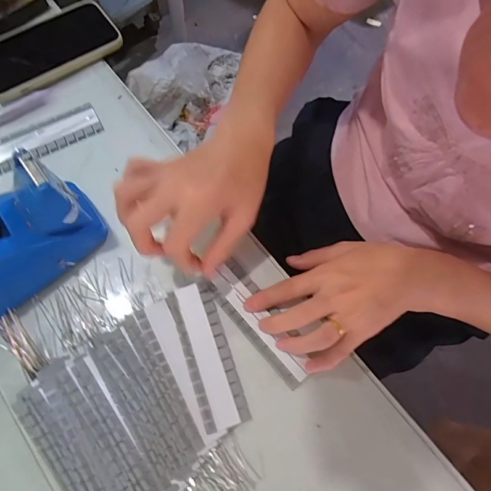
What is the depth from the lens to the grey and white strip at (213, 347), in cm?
33.0
